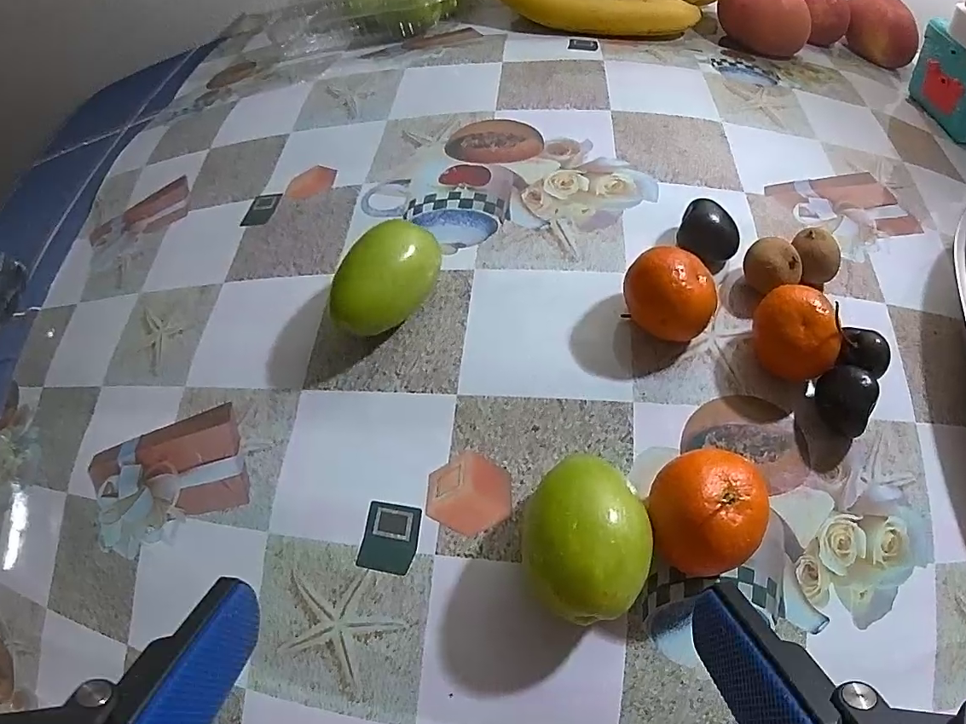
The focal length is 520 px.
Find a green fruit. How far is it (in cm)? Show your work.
Location: (587, 530)
Edges: (522, 539), (651, 539)
Apparent size = 651 - 522 = 129 px
Physical size: about 3.7 cm
Depth = focal length * physical size / apparent size = 520 * 3.7 / 129 = 14.9 cm
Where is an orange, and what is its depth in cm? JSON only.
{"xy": [668, 284], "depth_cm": 17.2}
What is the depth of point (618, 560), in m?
0.135
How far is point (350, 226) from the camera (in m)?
0.245
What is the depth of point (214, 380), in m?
0.221
